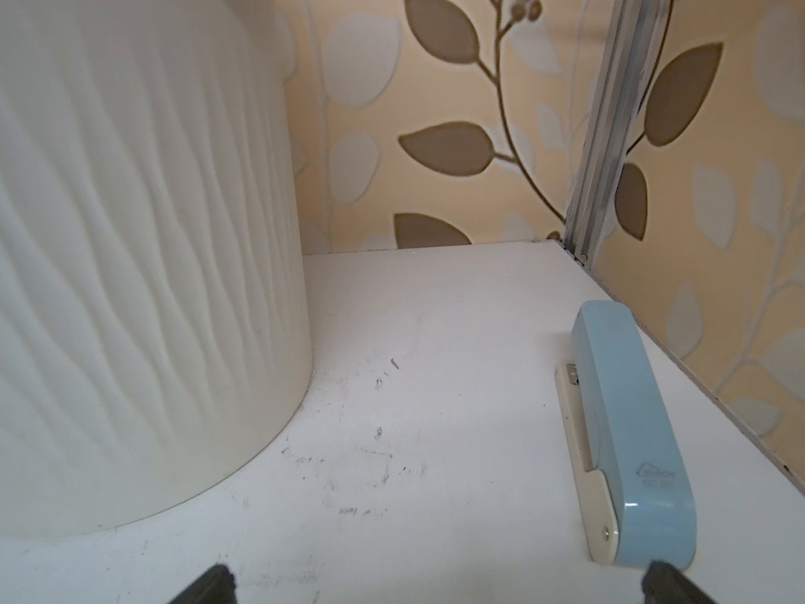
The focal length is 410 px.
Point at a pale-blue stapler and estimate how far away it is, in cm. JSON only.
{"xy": [631, 430], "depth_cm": 20.4}
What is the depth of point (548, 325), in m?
0.369
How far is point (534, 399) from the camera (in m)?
0.296
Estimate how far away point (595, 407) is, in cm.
22.7
